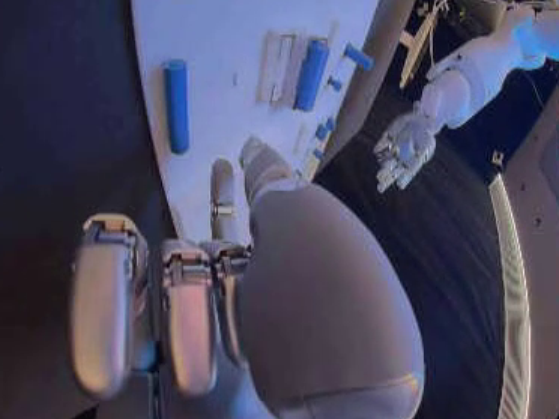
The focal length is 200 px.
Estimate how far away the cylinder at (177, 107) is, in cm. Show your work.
Actual size ≈ 5.3 cm
Edges: (175, 60), (179, 153)
Size in the image = √((179 - 175)² + (153 - 60)²) = 93 px
Distance from the camera = focal length · actual size / size in the image = 200 · 5.3 / 93 = 11.4 cm
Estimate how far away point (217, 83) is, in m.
0.143
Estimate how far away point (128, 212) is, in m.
0.147
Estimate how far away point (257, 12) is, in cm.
12.6
